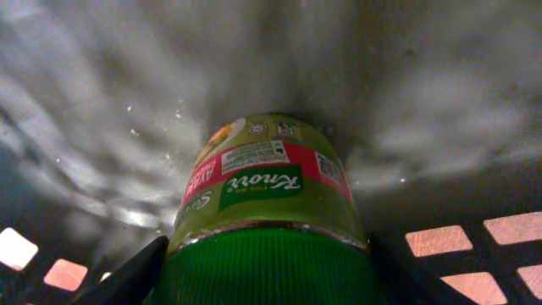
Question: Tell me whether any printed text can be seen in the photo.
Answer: Yes, there is printed text in view.

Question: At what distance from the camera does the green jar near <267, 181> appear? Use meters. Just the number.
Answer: 0.079

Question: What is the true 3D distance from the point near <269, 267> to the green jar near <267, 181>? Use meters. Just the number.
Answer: 0.024

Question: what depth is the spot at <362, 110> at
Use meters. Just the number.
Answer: 0.117

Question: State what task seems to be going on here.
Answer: Picking up or placing a container

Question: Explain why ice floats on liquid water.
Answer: Ice floats because it is less dense than liquid water.

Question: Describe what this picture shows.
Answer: A close-up shows a Knorr container with a green end and a red and green label, against a dark, shiny surface with a pattern of light openings near the bottom corners.

